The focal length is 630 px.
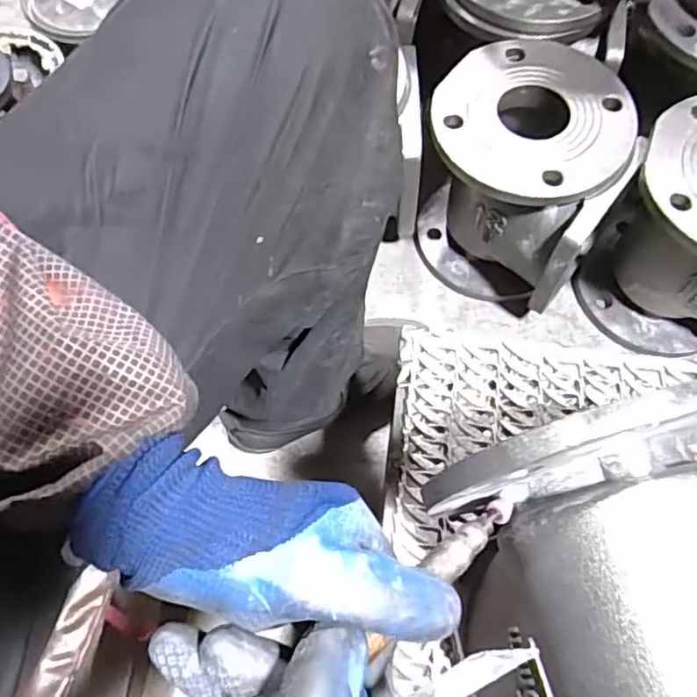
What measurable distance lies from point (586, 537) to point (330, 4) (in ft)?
0.836

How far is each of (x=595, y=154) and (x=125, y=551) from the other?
1.596 feet

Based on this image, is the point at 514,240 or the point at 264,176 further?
the point at 514,240

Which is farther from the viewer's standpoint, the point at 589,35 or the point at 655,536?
the point at 589,35

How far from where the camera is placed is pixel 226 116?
0.266m

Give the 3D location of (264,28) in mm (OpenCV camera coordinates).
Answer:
(-34, -131, 258)

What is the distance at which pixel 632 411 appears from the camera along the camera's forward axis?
0.852 feet

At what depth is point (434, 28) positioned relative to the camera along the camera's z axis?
2.829ft

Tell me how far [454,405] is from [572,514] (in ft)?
0.605

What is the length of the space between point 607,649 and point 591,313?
48.2 cm

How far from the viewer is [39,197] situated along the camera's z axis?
10.59 inches

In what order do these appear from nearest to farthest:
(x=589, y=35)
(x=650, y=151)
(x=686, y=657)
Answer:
1. (x=686, y=657)
2. (x=650, y=151)
3. (x=589, y=35)

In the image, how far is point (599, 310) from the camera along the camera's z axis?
69.0 centimetres

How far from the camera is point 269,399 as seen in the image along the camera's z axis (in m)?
0.493

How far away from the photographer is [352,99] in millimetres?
289

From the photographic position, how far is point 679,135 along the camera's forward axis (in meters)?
0.550

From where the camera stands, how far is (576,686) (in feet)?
0.909

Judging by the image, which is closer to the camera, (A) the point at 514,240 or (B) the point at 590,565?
(B) the point at 590,565

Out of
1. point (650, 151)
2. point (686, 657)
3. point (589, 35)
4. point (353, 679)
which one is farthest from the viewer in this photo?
point (589, 35)

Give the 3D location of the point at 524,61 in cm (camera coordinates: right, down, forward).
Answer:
(16.4, -26.8, 58.5)

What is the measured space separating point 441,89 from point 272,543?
477mm

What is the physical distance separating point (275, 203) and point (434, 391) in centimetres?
22.1

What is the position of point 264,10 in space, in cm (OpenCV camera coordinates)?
(-3.4, -13.8, 25.6)
